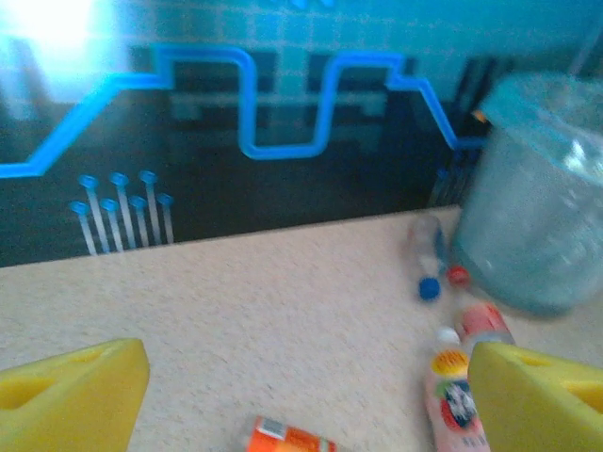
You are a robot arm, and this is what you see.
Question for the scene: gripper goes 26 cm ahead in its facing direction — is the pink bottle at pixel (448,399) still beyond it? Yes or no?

No.

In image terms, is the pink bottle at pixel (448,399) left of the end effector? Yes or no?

No.

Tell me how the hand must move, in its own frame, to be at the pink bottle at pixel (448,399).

Right 14.6 cm, down 25.5 cm and forward 18.6 cm.

